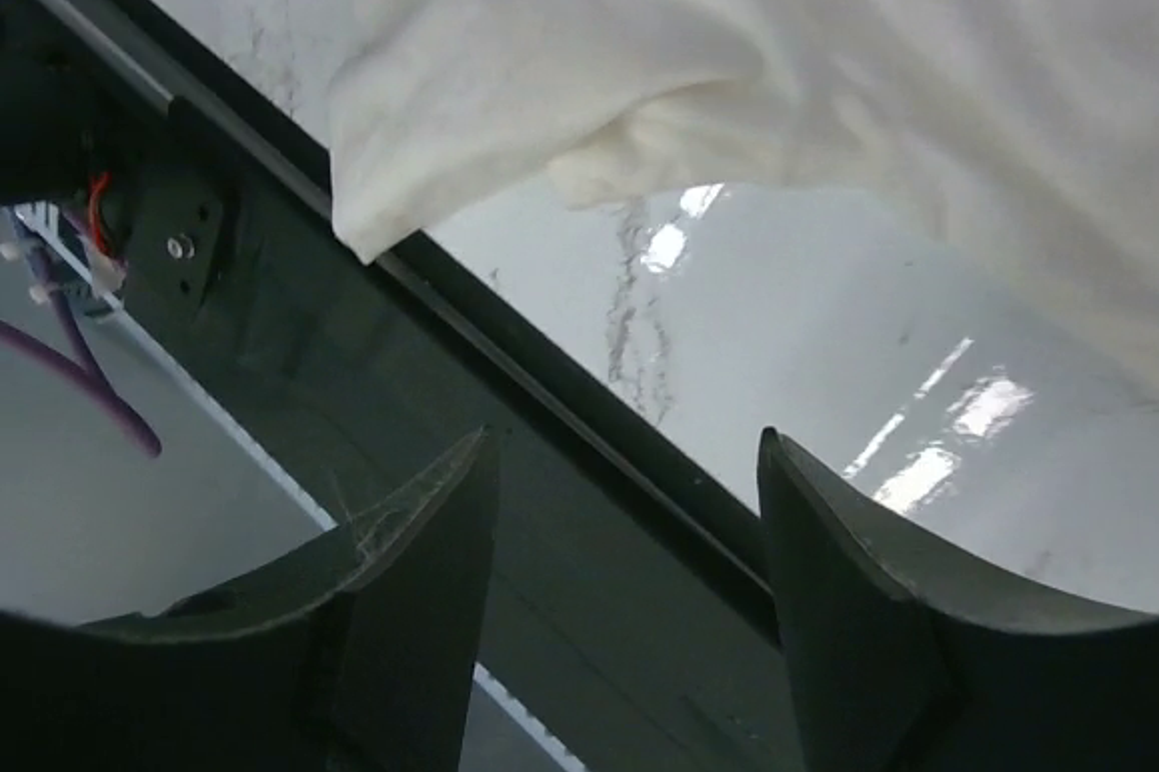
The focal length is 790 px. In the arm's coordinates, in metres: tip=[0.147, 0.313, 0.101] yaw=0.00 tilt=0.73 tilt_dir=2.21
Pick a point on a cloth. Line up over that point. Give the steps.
Cloth: pixel (1025, 51)
Where the gripper would land: (776, 329)
Gap right in the picture ≈ 0.056 m
Gap up in the picture ≈ 0.074 m
Picture right, in the arm's axes = (cos(yaw), sin(yaw)) = (cos(0.00), sin(0.00)) = (1.000, 0.000)
Picture up, in the arm's axes = (-sin(yaw), cos(yaw)) = (0.000, 1.000)
Move = gap right × picture right + gap up × picture up = 0.056 × (1.000, 0.000) + 0.074 × (0.000, 1.000) = (0.056, 0.074) m
New position = tip + move = (0.147, 0.313) + (0.056, 0.074) = (0.203, 0.387) m
Length of the move = √(0.056² + 0.074²) = 0.093 m
Lined up before the move (within 0.02 m)? 0.093 ≥ 0.02, so no
